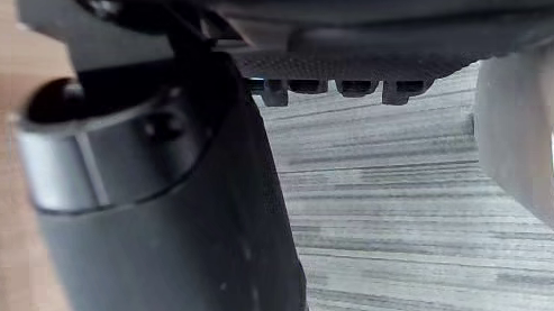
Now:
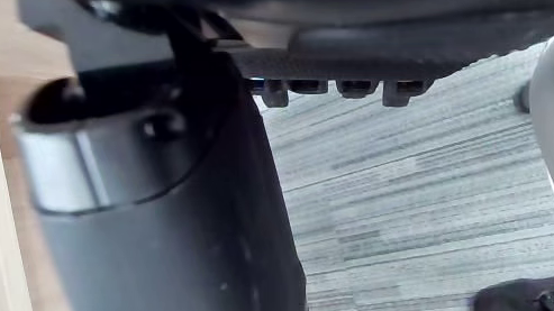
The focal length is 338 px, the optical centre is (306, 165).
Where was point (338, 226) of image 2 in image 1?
hidden
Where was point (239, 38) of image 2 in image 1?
on the gripper
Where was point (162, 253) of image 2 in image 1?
moved
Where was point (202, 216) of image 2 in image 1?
on the gripper
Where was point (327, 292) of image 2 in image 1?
hidden
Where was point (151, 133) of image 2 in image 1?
on the gripper
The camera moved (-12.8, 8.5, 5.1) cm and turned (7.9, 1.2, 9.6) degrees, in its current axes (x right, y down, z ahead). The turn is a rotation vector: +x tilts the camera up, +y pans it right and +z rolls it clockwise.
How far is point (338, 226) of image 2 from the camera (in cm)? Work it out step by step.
Match in image 1: hidden, so can't triangulate
Estimated depth ≈ 66.5 cm
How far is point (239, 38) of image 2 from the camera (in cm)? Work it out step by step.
Match in image 1: it moves with the camera, so can't triangulate
Estimated depth ≈ 5.6 cm
